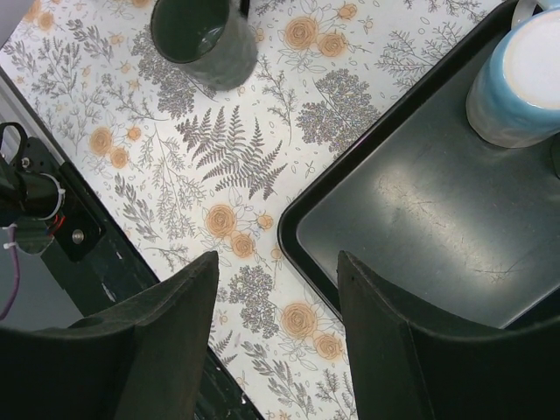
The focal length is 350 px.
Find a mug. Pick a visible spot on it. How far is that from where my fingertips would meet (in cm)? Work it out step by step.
Where the fingertips would meet: at (277, 258), depth ≈ 14.9 cm
Mug: at (514, 94), depth ≈ 24.9 cm
Forward = object depth − fingertip depth = 24.9 − 14.9 = 10.0 cm
Right of the fingertips ≈ 17.3 cm
Down from the fingertips ≈ -10.7 cm
Distance = √(forward² + right² + down²) = √(10.0² + 17.3² + (-10.7)²) = 22.7 cm
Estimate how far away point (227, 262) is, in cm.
41.0
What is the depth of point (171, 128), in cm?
44.0
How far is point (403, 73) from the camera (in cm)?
35.8
